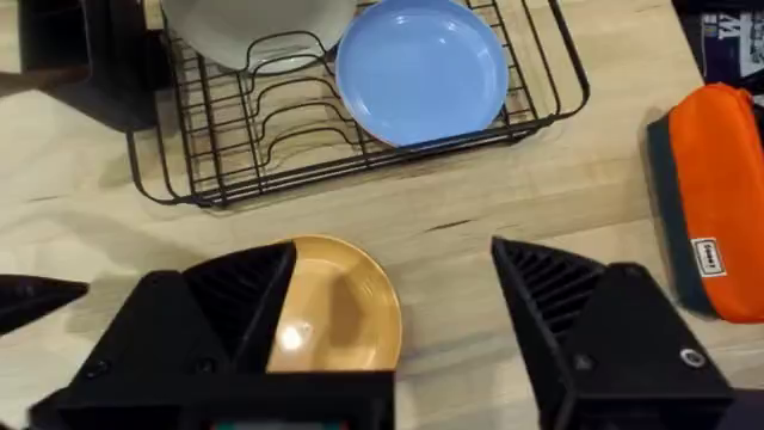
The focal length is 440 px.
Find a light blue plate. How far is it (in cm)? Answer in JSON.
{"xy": [420, 69], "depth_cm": 47.0}
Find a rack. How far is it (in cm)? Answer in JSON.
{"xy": [357, 131], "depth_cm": 46.7}
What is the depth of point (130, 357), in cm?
11.4
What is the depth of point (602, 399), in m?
0.100
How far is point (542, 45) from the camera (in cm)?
51.8
